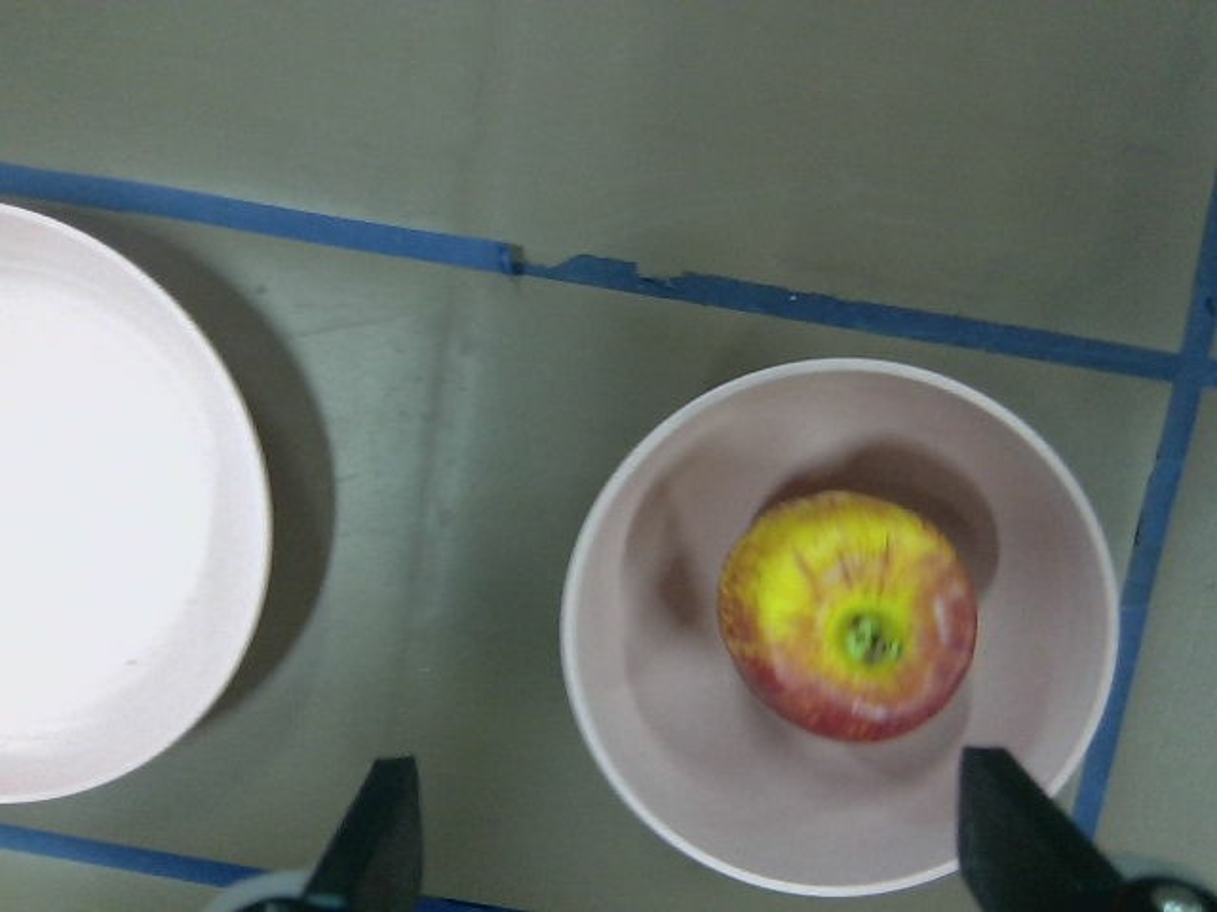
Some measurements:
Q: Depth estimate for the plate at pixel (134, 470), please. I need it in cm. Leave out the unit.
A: 30.2
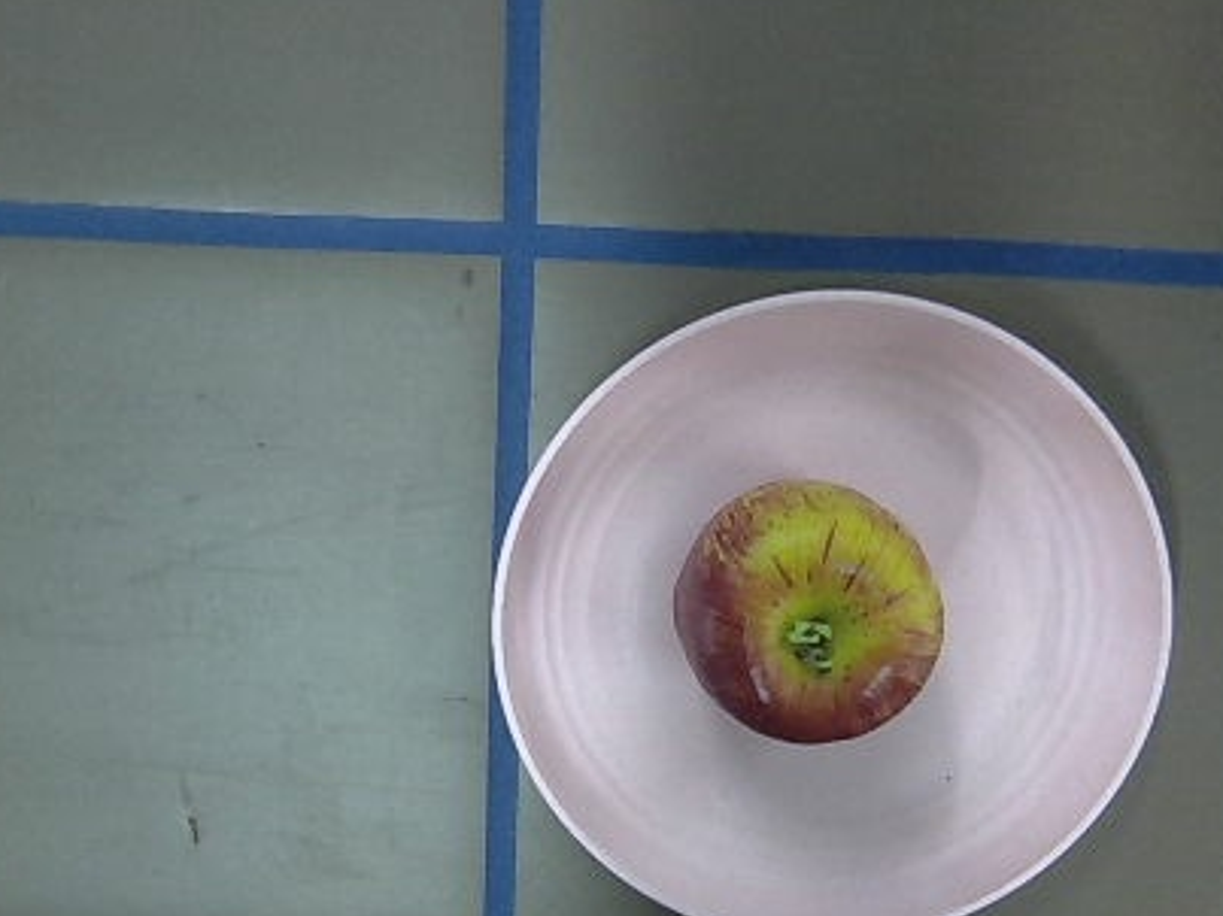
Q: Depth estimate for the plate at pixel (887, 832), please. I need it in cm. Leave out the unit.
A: 44.7
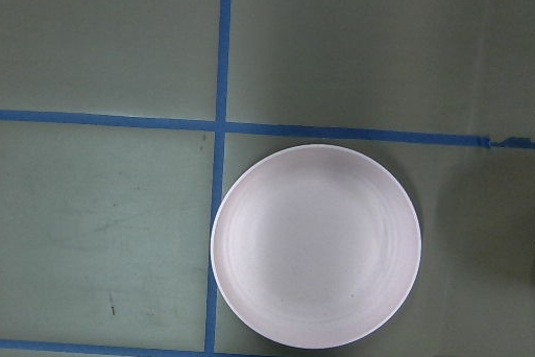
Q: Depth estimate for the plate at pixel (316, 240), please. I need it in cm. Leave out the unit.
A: 48.0
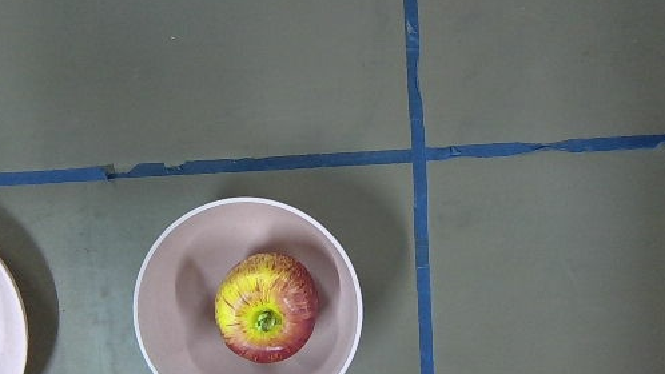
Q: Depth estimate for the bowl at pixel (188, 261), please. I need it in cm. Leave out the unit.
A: 45.1
